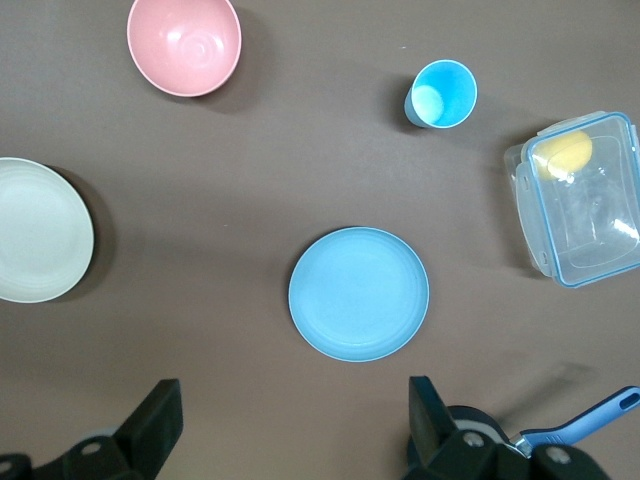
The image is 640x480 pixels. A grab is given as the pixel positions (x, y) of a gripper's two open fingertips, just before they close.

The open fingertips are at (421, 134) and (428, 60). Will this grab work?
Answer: Yes

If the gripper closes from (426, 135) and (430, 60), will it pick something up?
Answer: Yes

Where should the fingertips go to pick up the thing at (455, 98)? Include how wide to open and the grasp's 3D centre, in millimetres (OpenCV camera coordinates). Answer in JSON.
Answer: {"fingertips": [[420, 65], [455, 130]], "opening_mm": 90, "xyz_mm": [143, -177, 476]}

